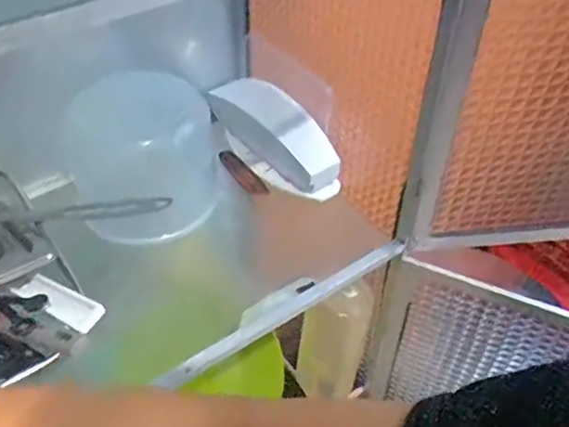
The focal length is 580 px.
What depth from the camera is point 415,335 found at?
0.703 meters

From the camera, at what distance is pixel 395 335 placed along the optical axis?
2.350ft

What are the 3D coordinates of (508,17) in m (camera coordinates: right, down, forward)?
(0.160, -0.140, 0.424)

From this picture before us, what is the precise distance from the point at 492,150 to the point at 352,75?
0.549 feet

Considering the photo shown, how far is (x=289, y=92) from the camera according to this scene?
715 mm

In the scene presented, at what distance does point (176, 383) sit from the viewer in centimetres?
50.4

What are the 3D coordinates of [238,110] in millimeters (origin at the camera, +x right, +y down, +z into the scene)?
(-58, -127, 717)

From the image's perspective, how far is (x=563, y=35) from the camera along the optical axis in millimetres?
436

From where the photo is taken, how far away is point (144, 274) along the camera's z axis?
64.9cm

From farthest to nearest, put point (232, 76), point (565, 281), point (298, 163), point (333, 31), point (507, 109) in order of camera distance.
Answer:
point (565, 281)
point (232, 76)
point (298, 163)
point (333, 31)
point (507, 109)

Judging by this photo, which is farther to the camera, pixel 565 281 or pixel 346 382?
pixel 565 281

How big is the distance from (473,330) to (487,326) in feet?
0.059

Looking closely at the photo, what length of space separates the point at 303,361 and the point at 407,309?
0.605 ft

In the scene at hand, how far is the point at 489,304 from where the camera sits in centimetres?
62.1

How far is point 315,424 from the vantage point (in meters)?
0.290

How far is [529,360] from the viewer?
66.0cm

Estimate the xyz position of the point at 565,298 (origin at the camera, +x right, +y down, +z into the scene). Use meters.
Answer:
(0.591, 0.179, 1.256)

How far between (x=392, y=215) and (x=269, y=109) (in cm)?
20.2

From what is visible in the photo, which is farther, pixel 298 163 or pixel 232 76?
pixel 232 76

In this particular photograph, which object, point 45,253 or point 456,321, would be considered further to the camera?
point 456,321

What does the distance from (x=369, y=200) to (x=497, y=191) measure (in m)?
0.134

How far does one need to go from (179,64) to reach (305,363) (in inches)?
16.92

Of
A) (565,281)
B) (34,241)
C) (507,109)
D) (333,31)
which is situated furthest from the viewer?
(565,281)
